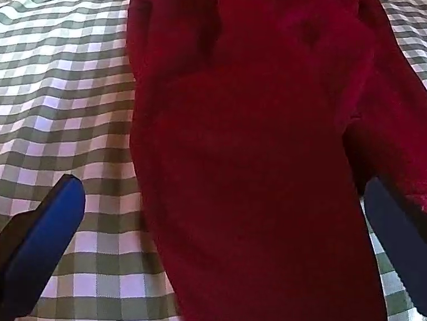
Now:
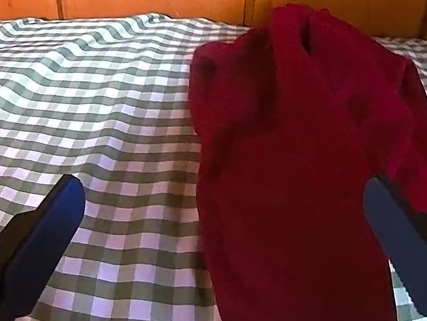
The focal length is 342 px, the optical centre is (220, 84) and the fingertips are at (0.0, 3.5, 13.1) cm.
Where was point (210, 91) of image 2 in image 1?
[148, 33]
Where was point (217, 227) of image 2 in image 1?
[160, 180]
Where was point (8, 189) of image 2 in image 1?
out of view
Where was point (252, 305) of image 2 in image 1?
[208, 268]
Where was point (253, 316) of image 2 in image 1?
[211, 282]
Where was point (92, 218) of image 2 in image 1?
[30, 187]
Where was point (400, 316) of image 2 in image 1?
[382, 266]
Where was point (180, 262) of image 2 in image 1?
[123, 225]
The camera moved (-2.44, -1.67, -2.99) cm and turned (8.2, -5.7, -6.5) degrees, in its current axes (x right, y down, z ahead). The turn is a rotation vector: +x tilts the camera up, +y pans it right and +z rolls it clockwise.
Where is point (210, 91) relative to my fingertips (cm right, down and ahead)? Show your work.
Same point in image 1: (148, 33)
Lens distortion: too large to triangulate
Estimated depth ≈ 37.3 cm
Right of the camera = (x - centre x) · depth / focal length = (210 - 220) · 37.3 / 342 = -1.1 cm
Down from the camera = (y - centre y) · depth / focal length = (91 - 84) · 37.3 / 342 = 0.8 cm
Offset = (right, down, depth) - fingertips = (-1.1, 0.8, 37.3) - (0.0, 3.5, 13.1) = (-1.1, -2.7, 24.2) cm
If I closed now, would that point be between the fingertips? no
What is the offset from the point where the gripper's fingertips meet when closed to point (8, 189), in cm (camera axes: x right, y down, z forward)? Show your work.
Same point in image 1: out of view, so can't triangulate
Estimated depth ≈ 25.2 cm
Right of the camera ≈ -19.0 cm
Down from the camera ≈ 9.4 cm
Offset = (right, down, depth) - fingertips = (-19.0, 9.4, 25.2) - (0.0, 3.5, 13.1) = (-19.0, 5.9, 12.1) cm
If I closed now, would that point be between the fingertips? no
